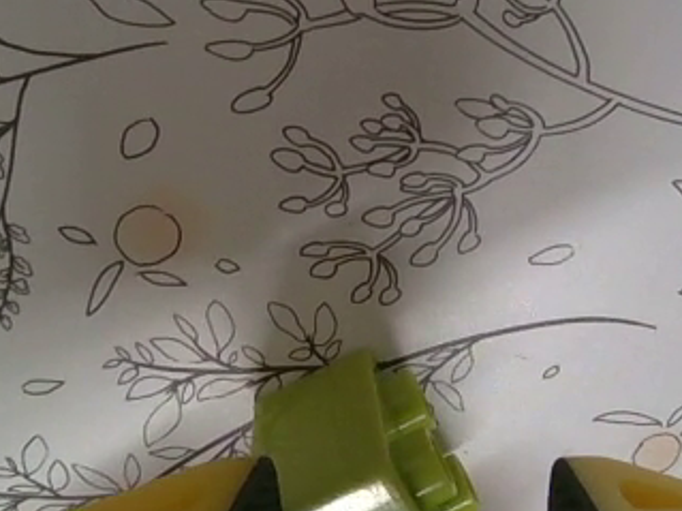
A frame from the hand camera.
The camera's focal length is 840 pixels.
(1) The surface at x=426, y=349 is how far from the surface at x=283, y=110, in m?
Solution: 0.043 m
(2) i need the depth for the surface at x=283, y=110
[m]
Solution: 0.113 m
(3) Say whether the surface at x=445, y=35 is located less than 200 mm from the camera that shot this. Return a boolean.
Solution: True
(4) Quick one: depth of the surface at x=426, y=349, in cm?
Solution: 12.8 cm
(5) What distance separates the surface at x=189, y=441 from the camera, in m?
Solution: 0.130 m
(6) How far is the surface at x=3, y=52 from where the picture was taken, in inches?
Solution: 4.3 in
